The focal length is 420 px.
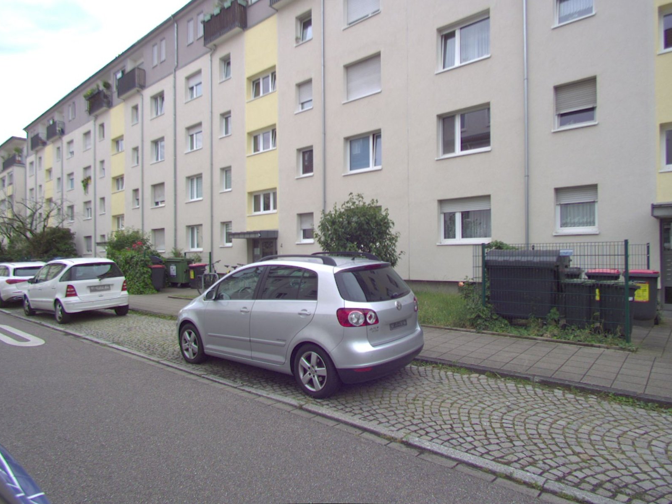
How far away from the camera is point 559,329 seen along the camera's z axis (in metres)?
6.78

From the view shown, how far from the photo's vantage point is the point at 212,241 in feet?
71.9

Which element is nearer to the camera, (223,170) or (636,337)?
(636,337)

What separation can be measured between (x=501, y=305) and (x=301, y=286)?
432 cm

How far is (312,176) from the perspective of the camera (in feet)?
56.4

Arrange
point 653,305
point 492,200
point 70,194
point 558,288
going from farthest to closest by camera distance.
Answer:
point 70,194
point 492,200
point 653,305
point 558,288

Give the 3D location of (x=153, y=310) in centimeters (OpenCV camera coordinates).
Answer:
(-517, 161, 1183)

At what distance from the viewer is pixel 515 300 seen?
7.33 m

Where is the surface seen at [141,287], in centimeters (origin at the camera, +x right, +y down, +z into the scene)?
(-752, 132, 1616)

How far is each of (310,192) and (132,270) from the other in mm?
7741

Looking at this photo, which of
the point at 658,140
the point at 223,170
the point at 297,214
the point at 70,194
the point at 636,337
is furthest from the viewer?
the point at 70,194

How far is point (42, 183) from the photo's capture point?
4147 centimetres

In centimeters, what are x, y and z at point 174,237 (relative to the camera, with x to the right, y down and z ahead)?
(-938, -81, 2429)

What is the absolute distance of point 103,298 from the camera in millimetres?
10806

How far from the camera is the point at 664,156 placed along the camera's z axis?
10.0 m

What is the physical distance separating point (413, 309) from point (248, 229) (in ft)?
51.9

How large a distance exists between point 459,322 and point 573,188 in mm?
6021

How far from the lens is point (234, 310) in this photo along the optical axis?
557cm

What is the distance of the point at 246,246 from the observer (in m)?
20.1

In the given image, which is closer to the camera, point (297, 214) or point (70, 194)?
point (297, 214)

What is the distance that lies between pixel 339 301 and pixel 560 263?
4338 millimetres

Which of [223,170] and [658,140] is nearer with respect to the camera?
[658,140]

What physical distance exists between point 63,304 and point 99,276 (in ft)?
4.10
